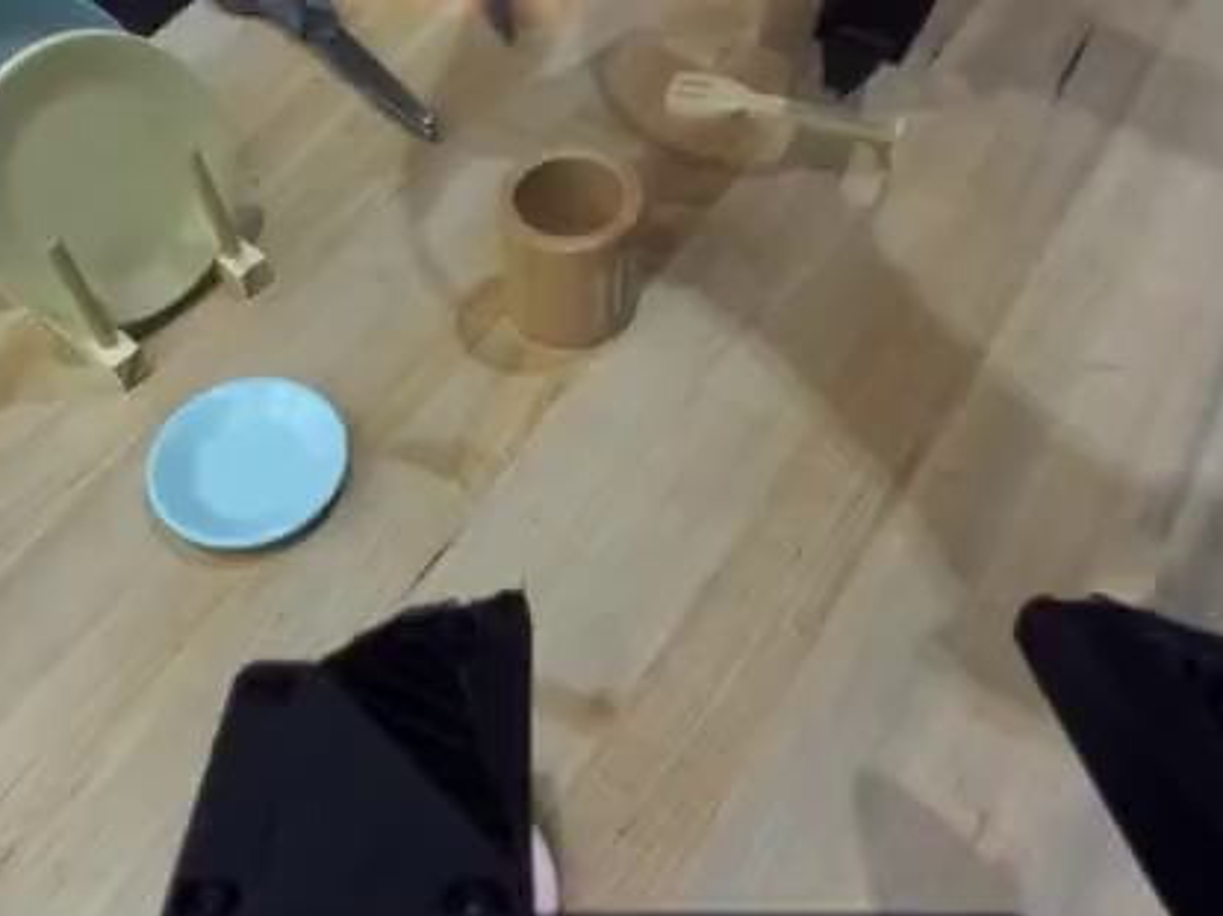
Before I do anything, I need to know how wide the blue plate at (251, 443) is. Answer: roughly 78 mm
